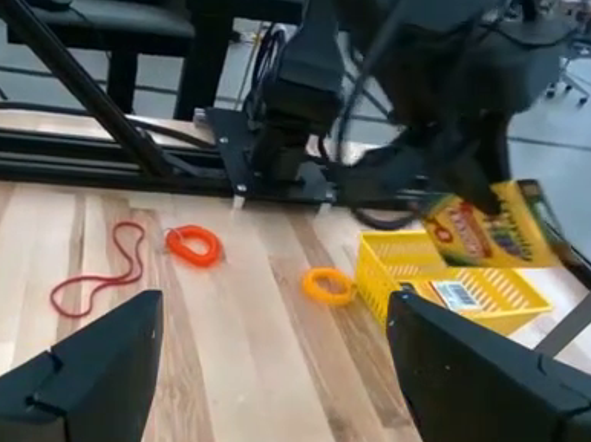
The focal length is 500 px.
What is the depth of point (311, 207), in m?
0.59
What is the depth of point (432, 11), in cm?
24.8
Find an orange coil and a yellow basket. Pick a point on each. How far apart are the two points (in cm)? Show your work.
Orange coil: pixel (322, 274), depth: about 48.9 cm
Yellow basket: pixel (489, 294), depth: about 49.4 cm
Gap across the image: about 16.9 cm
Depth gap = 49.4 - 48.9 = 0.5 cm
Distance = sqrt(gap across the image^2 + depth gap^2) = sqrt(16.9^2 + 0.5^2) = 16.9 cm
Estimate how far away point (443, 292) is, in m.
0.50
